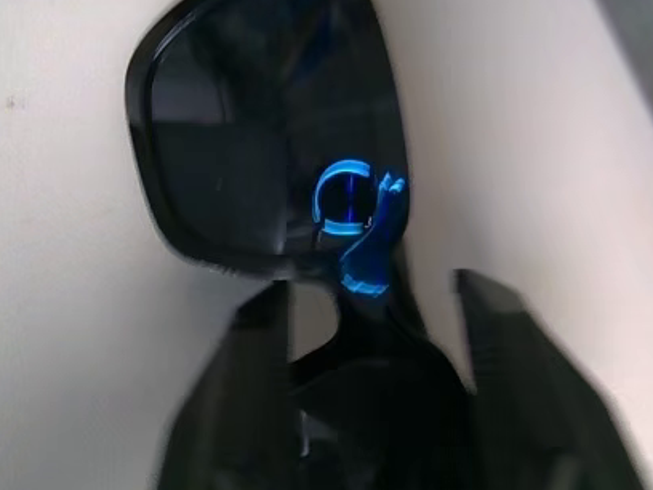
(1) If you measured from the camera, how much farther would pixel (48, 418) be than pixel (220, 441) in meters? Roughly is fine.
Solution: 0.04 m
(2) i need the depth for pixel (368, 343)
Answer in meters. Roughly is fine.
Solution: 0.12 m
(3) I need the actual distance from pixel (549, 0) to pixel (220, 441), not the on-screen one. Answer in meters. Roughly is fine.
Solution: 0.12 m
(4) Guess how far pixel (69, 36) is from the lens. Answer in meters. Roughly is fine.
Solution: 0.13 m
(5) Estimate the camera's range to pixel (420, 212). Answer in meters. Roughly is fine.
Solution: 0.14 m
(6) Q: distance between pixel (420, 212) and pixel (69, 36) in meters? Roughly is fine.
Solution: 0.08 m
